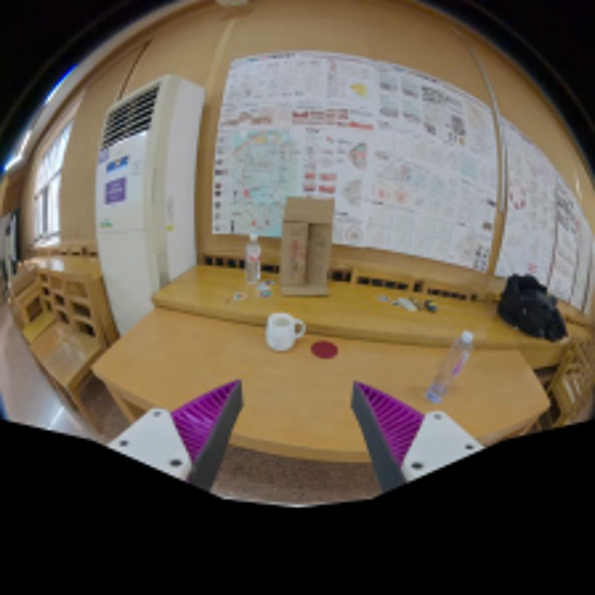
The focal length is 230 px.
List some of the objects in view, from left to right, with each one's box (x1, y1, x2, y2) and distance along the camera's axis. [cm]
1. white air conditioner: [96, 74, 205, 335]; 65.7 cm
2. clear plastic bottle: [244, 234, 260, 284]; 100.6 cm
3. white mug: [266, 313, 305, 351]; 68.7 cm
4. brown cardboard box: [279, 197, 335, 295]; 96.4 cm
5. dark red round coaster: [311, 343, 337, 359]; 75.3 cm
6. wooden chair: [351, 266, 422, 292]; 119.7 cm
7. clear plastic bottle: [425, 332, 473, 404]; 46.8 cm
8. wooden chair: [425, 282, 486, 300]; 117.5 cm

